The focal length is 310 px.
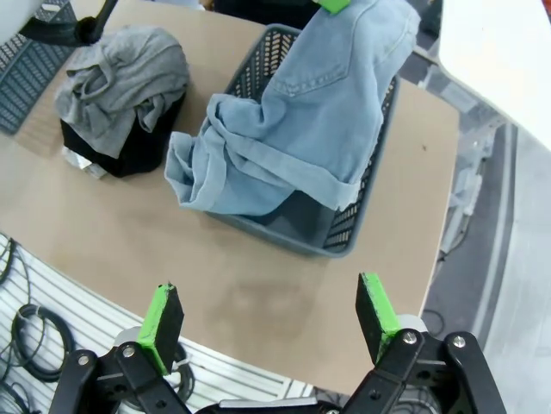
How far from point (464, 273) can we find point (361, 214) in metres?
1.380

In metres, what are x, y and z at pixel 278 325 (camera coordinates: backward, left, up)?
(-0.450, -0.004, -0.162)

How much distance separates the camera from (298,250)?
1.552 ft

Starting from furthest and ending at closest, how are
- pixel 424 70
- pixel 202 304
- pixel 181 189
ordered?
pixel 424 70
pixel 202 304
pixel 181 189

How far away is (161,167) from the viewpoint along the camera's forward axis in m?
0.487

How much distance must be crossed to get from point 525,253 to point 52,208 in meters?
1.865

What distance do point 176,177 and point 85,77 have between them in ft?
0.787

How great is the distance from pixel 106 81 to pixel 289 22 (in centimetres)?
45.1

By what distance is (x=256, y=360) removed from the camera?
436mm

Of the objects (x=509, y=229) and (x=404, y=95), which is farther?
(x=509, y=229)

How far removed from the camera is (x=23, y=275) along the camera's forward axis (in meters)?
0.552

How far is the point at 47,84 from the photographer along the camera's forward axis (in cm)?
50.3

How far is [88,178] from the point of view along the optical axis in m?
0.472

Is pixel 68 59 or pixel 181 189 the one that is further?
pixel 68 59

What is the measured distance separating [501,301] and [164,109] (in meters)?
1.694

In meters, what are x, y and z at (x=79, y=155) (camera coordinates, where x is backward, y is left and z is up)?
(-0.434, 0.319, 0.099)

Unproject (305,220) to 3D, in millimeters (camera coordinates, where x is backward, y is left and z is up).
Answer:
(-483, -45, -6)

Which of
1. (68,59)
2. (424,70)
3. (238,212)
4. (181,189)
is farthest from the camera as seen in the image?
(424,70)

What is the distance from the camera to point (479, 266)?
1.407 m

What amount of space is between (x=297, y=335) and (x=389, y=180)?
29.8 centimetres

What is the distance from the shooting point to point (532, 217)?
1267 mm

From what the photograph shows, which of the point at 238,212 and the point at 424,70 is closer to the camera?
the point at 238,212

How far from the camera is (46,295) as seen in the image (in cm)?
55.1
